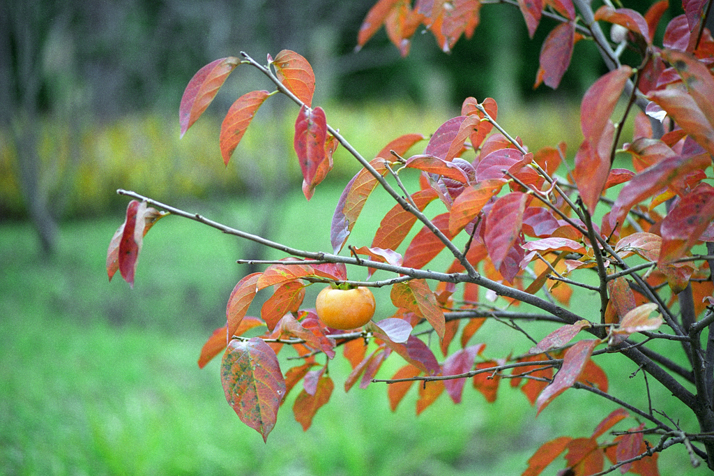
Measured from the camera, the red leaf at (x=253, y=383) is 33 inches away.
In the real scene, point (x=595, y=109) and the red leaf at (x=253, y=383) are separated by 18 inches, point to point.
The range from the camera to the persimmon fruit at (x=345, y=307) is 33 inches.
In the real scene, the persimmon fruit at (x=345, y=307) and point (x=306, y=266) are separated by 3 inches, point to point.
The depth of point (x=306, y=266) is 35 inches.
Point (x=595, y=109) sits 26 inches from the camera.
